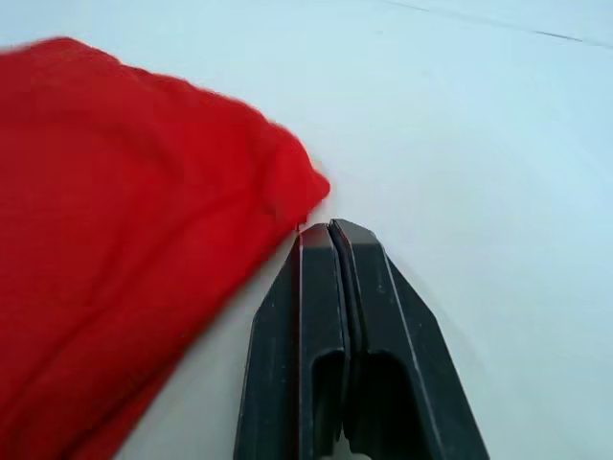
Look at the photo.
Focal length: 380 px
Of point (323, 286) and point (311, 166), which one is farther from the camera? point (311, 166)
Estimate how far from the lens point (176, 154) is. around 113 mm
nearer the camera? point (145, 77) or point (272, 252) point (272, 252)
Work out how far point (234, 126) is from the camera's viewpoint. around 125 mm
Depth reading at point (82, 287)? around 85 mm
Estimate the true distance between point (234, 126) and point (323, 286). around 79 mm
